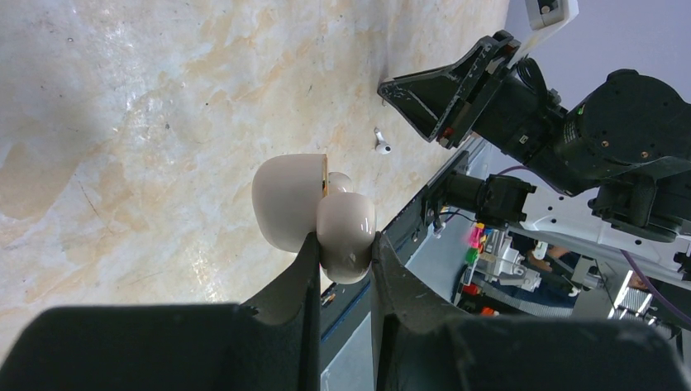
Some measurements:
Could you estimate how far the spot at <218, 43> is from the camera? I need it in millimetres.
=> 209 millimetres.
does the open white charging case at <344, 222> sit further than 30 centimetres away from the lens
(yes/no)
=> No.
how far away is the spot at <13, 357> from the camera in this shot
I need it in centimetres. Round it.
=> 3 centimetres.
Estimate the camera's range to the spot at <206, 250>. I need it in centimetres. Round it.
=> 25 centimetres.
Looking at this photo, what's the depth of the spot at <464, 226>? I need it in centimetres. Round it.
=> 90 centimetres.
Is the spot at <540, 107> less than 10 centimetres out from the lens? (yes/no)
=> No.
